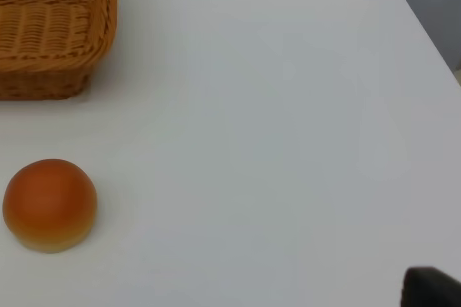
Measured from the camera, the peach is 41.2cm away.
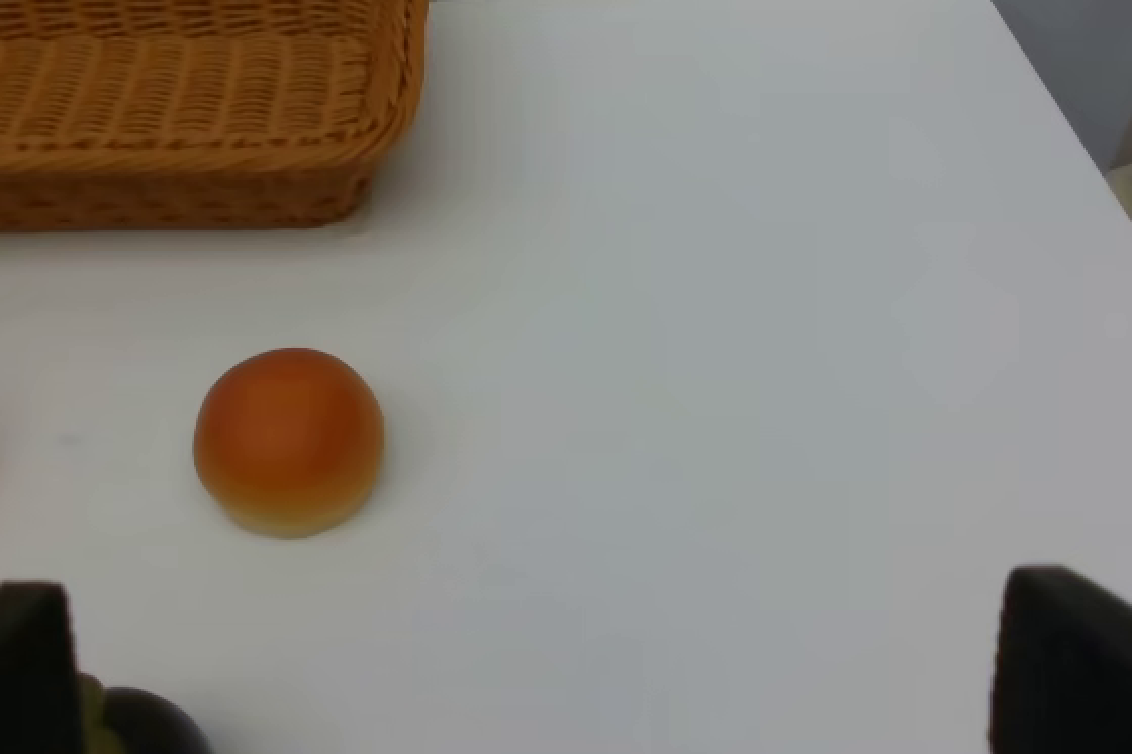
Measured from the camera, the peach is 41.2cm away.
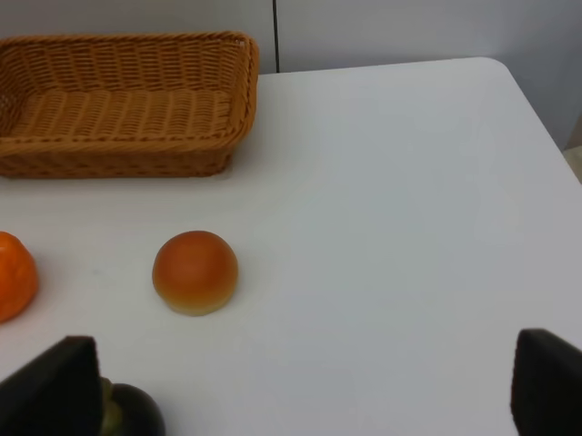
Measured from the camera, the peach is 41.2cm away.
